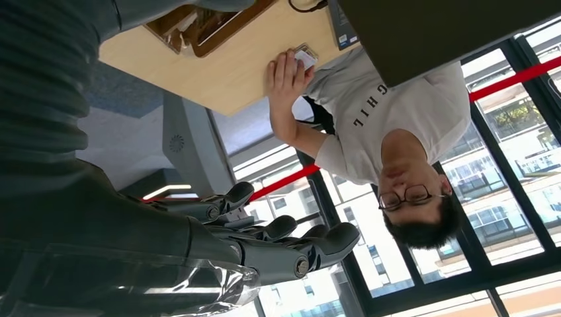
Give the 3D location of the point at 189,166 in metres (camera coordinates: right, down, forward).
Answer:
(-0.446, 0.021, 1.401)

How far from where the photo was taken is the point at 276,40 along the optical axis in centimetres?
54.9

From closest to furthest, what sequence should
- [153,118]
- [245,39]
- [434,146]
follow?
[245,39]
[434,146]
[153,118]

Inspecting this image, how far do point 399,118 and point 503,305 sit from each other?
120.02 inches

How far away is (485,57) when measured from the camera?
10.238 ft

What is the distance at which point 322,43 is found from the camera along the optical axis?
615mm

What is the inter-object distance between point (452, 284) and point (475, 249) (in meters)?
0.427

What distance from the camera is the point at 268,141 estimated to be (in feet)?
11.804

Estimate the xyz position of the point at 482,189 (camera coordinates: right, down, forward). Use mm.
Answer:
(2058, 272, 2871)

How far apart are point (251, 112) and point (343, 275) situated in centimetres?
219.8

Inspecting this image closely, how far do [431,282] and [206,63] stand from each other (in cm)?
334.9

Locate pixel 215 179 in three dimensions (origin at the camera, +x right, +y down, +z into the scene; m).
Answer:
(-0.322, 0.084, 1.429)

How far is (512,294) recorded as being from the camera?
2752 mm

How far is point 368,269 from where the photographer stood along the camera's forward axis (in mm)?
3286

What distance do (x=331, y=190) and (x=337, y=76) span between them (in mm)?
2689

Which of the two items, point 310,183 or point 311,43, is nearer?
point 311,43

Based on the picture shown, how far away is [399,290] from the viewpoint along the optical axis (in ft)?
10.275

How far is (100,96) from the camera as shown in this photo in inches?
65.80

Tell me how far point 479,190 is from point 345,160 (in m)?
2.654

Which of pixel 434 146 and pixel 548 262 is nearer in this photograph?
pixel 434 146

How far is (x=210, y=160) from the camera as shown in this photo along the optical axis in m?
1.469

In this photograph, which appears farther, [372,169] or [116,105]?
[116,105]

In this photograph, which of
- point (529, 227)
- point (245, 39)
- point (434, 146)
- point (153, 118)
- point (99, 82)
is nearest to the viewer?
point (245, 39)
